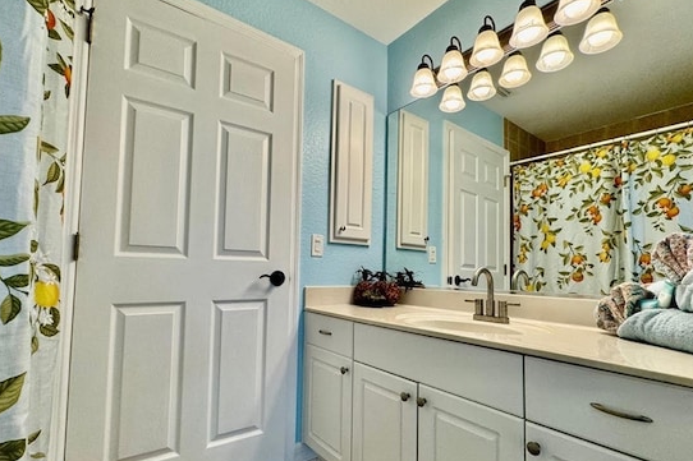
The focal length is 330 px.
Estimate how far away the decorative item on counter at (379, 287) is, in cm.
174.9
